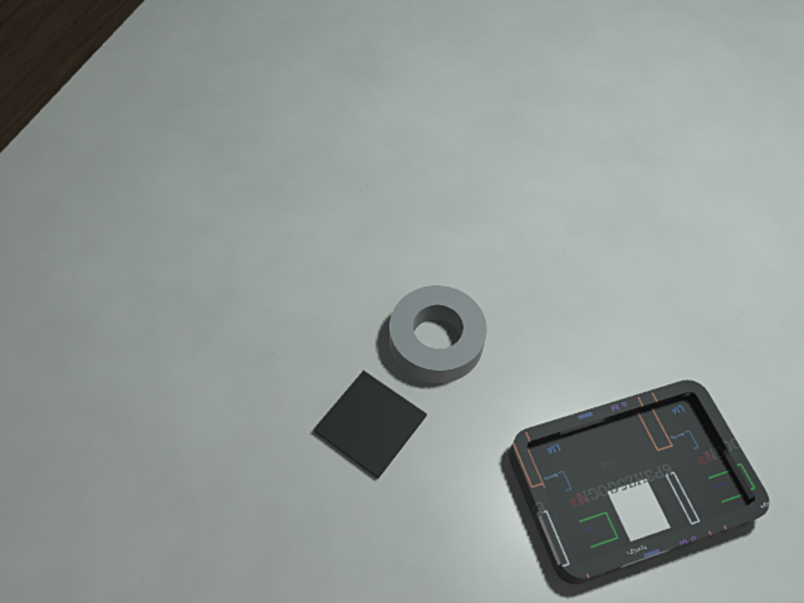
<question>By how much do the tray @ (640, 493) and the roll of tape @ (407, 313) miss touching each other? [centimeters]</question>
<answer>approximately 5 centimetres</answer>
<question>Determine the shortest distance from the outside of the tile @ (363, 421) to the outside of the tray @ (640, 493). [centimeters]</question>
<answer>approximately 5 centimetres</answer>
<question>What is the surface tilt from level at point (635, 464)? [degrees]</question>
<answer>approximately 0°</answer>
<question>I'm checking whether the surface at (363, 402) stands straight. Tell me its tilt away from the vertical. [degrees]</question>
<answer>approximately 90°</answer>
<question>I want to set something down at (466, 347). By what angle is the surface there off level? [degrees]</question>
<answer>approximately 0°</answer>
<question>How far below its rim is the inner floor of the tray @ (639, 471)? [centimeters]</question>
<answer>approximately 1 centimetre</answer>
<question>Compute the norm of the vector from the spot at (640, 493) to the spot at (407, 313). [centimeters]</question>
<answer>approximately 17 centimetres</answer>
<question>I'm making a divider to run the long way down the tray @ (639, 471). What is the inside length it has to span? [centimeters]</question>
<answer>approximately 11 centimetres</answer>
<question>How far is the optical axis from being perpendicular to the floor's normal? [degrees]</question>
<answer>approximately 59°</answer>
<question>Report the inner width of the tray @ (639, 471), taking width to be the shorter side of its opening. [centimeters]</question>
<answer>approximately 7 centimetres</answer>
